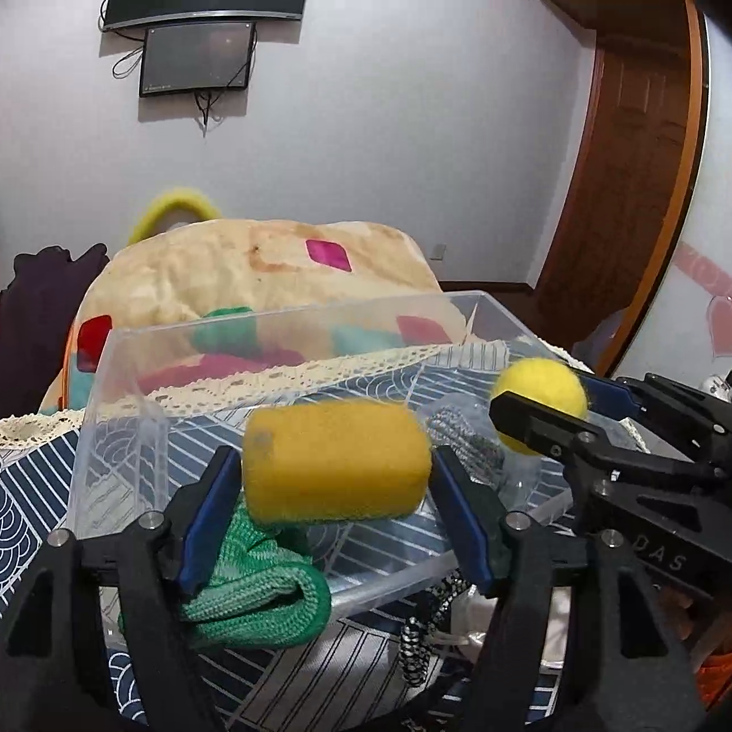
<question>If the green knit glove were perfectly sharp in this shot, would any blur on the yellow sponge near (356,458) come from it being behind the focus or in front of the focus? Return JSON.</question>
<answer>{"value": "behind the focus"}</answer>
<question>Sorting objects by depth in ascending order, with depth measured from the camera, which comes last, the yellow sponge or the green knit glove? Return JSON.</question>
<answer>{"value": "the yellow sponge"}</answer>
